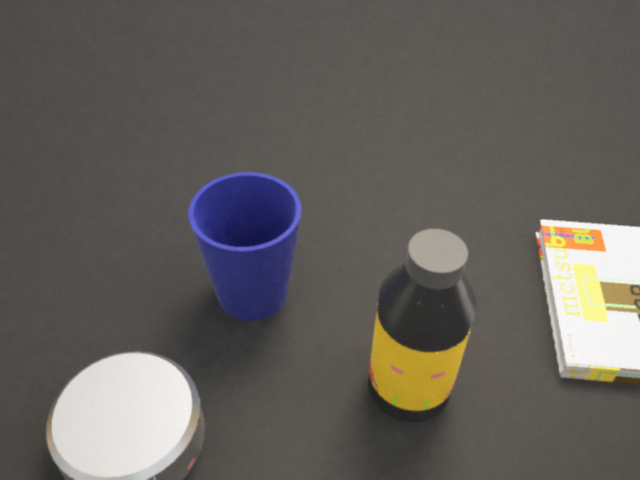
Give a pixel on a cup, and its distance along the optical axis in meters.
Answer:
(247,223), 0.472 meters

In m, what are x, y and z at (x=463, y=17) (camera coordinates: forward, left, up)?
(0.762, -0.161, 0.250)

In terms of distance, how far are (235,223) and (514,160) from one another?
266 mm

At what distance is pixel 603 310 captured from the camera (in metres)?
0.46

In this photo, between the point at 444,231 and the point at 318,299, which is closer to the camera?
the point at 444,231

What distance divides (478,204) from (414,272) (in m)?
0.23

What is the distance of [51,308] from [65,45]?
0.35m

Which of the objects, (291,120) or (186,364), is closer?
(186,364)

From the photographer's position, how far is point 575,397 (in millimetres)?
432

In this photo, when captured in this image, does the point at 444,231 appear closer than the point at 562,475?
Yes

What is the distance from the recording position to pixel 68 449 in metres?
0.37

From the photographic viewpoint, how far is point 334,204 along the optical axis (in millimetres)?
550

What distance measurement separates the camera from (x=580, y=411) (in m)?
0.43

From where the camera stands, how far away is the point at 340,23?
748 millimetres

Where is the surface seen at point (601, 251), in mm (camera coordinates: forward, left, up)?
(499, -207, -8)

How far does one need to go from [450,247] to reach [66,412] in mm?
231

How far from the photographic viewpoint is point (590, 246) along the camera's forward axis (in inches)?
19.77

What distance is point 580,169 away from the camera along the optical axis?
585mm
